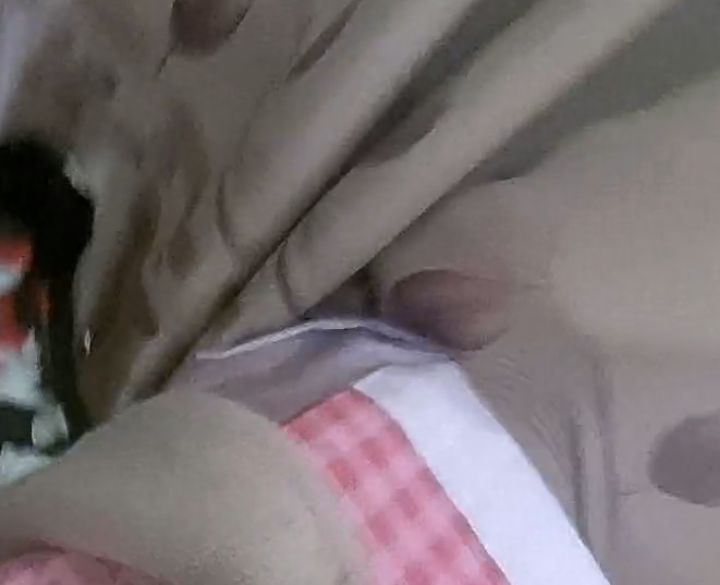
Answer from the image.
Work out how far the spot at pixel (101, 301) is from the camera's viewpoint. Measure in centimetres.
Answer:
That's 59.1 cm.
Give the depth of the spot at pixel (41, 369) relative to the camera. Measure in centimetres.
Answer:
Approximately 58.4 cm.
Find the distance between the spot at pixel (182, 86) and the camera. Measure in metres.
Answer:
Approximately 0.544 m.
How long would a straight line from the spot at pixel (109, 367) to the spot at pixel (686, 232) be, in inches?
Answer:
It's about 15.4 in.
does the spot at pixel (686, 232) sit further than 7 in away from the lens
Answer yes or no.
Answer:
Yes.
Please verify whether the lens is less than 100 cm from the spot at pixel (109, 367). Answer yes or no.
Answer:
Yes.
